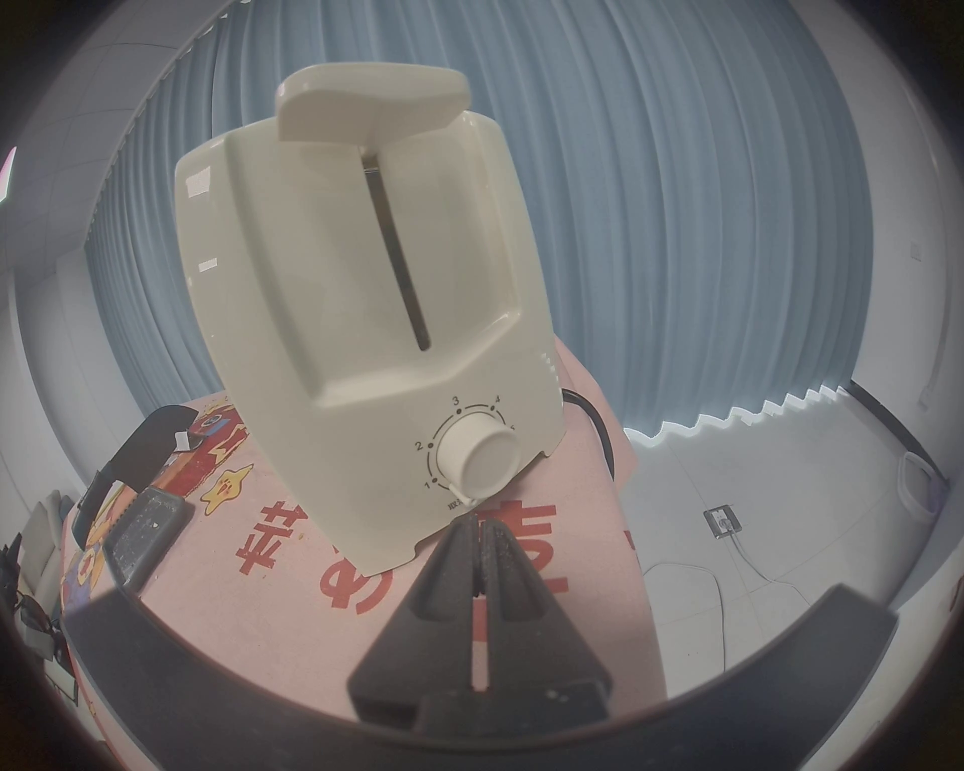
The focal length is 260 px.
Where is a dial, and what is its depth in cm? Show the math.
Location: (475, 457)
Endpoints: (445, 477), (513, 432)
Apparent span = √((513 - 445)² + (477 - 432)²) = 82 px
Real span ≈ 2.7 cm
Distance = focal length · real span / apparent span = 260 · 2.7 / 82 = 8.6 cm
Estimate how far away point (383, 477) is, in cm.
7.8
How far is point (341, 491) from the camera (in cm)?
7.2
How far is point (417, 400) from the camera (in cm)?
7.8
